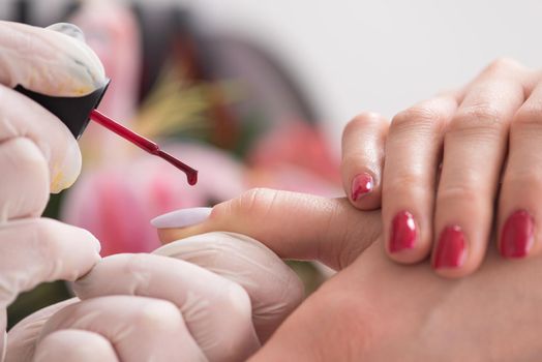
estimated depth of the nail polish brush at column 89, row 112: 35.3 centimeters.
